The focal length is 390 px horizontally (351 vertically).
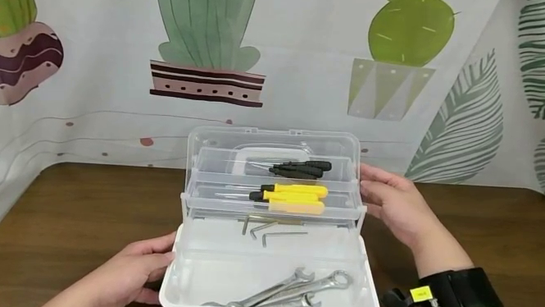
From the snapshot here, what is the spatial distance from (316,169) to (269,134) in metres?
0.106

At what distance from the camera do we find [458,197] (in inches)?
29.22

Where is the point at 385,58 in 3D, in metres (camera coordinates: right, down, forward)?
(0.173, -0.162, 0.602)

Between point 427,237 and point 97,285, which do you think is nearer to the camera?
point 97,285

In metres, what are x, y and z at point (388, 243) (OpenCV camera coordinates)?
(0.193, 0.165, 0.672)

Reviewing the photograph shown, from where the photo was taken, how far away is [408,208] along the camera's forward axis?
0.527 metres

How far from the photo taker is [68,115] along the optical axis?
67.7 centimetres

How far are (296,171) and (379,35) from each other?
0.835 feet

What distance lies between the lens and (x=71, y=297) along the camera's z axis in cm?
43.2

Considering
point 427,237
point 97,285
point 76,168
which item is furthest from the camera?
point 76,168

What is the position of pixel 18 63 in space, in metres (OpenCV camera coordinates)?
(-0.375, -0.148, 0.557)

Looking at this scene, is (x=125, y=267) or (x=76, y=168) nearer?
(x=125, y=267)

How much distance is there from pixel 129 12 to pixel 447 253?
56.2 centimetres

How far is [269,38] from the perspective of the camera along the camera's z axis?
1.915ft

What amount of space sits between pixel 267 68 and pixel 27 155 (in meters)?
0.479

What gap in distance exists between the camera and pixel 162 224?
0.667 meters

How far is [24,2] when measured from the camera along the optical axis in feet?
1.689

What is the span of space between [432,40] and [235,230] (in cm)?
42.9

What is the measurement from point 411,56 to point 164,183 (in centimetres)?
50.2

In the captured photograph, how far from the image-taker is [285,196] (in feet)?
1.723

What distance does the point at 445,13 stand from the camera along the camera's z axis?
550 mm

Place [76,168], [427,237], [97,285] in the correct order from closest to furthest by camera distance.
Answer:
[97,285] < [427,237] < [76,168]
